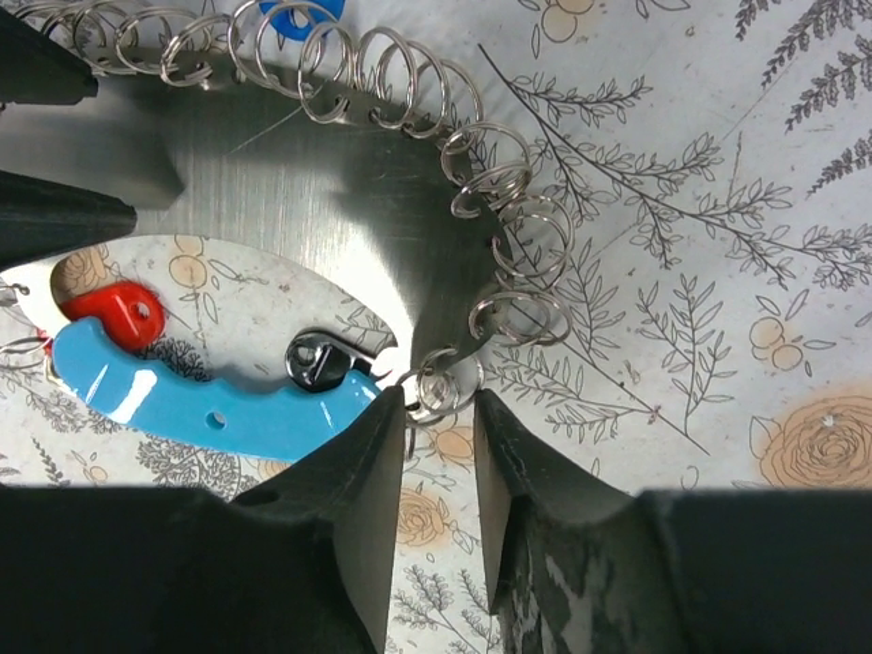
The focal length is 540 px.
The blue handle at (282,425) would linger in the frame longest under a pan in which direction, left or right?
Left.
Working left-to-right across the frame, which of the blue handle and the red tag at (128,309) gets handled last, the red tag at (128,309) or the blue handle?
The blue handle.
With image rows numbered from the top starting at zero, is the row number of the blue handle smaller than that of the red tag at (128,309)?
No.
